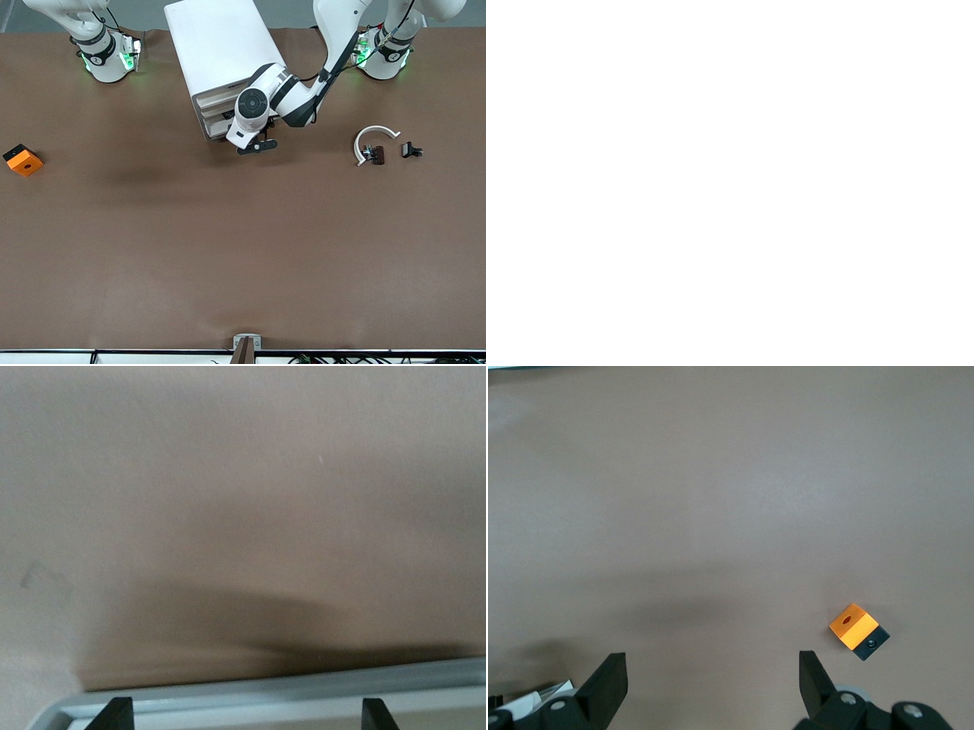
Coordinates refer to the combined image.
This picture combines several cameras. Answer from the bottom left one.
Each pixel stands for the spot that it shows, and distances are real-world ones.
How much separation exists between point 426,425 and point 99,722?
16.3 centimetres

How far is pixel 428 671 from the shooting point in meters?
0.187

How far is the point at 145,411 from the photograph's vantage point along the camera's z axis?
16.5 centimetres

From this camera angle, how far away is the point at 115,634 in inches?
8.45

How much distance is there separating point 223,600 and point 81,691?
0.114m

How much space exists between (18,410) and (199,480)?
79 millimetres

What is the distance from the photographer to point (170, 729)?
201 mm

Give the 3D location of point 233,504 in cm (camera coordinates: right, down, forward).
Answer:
(-0.4, -1.9, 17.6)

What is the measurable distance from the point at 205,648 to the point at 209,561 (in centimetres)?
5.3

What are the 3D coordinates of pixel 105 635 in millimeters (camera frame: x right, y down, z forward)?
(-75, 48, 216)

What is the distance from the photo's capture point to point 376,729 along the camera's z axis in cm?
12.2

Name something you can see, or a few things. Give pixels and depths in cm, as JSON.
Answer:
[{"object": "drawer", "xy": [349, 689], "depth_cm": 19.1}]

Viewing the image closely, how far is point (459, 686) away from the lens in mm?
183

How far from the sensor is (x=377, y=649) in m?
0.198

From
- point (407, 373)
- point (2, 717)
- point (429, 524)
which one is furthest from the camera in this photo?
point (2, 717)

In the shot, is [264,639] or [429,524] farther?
[264,639]

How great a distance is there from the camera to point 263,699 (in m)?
0.200

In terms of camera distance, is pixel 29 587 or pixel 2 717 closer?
pixel 29 587
